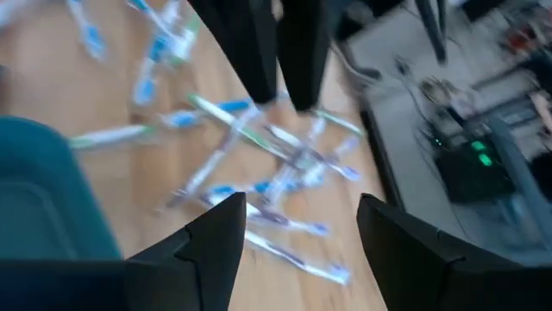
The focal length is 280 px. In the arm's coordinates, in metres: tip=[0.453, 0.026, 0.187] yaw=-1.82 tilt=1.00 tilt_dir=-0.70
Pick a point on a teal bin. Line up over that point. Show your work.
Teal bin: at (54, 228)
Where the gripper would land: (166, 261)
Offset right in the image ≈ -0.089 m
Offset up in the image ≈ 0.017 m
Image right, in the arm's axes = (cos(yaw), sin(yaw)) = (cos(-1.82), sin(-1.82)) = (-0.247, -0.969)
Image up, in the arm's axes = (-sin(yaw), cos(yaw)) = (0.969, -0.247)
Move = offset right · image right + offset up · image up = -0.089 · (-0.247, -0.969) + 0.017 · (0.969, -0.247) = (0.038, 0.082) m
New position = tip + move = (0.453, 0.026) + (0.038, 0.082) = (0.491, 0.108) m
Distance to move = √(0.038² + 0.082²) = 0.090 m
Lined up to begin with (within 0.02 m)? 0.090 ≥ 0.02, so no
